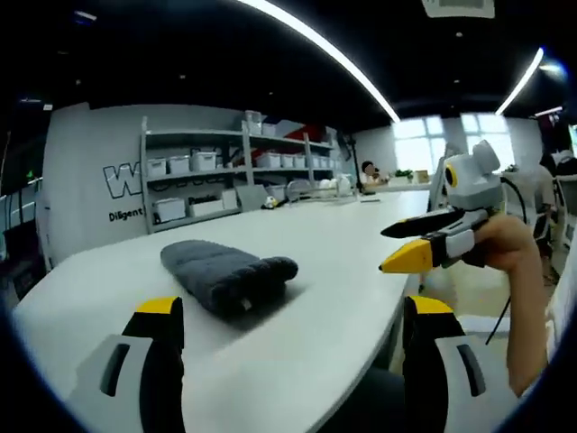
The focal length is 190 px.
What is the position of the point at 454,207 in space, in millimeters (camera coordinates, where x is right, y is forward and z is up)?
(223, 190, 11)

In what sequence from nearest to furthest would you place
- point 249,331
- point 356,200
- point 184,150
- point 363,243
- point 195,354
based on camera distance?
point 195,354 → point 249,331 → point 363,243 → point 356,200 → point 184,150

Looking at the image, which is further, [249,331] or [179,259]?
[179,259]

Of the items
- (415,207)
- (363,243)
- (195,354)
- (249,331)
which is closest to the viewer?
(195,354)

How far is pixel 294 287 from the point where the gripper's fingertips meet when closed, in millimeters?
133

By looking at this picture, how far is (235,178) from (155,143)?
152.4 centimetres

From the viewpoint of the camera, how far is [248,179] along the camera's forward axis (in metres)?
2.687

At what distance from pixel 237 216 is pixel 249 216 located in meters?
0.135

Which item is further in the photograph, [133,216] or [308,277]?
[133,216]

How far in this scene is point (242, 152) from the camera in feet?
10.934

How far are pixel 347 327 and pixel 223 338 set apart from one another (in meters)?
0.121

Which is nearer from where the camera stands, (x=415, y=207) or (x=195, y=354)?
(x=195, y=354)

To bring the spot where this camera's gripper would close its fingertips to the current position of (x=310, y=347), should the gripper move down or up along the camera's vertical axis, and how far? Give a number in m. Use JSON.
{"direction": "down", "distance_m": 0.062}

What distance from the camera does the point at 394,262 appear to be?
0.142 meters

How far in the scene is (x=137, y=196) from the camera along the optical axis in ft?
6.552

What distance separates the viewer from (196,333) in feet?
0.512

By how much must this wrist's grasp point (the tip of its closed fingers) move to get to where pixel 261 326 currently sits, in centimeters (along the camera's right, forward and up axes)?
(-2.9, 4.7, -6.3)

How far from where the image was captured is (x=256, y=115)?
2819 mm

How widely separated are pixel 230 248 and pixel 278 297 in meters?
0.138

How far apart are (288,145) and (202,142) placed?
1694 millimetres

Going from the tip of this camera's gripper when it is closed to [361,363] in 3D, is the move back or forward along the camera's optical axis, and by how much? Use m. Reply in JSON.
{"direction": "back", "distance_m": 0.020}

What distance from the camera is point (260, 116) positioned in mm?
2901

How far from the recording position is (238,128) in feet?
10.494

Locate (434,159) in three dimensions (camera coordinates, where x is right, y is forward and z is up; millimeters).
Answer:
(4139, 4254, 1649)

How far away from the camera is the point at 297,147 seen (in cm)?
388.2

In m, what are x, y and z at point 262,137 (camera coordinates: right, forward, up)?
(-0.482, 2.934, 1.286)

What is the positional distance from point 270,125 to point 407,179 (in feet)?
8.809
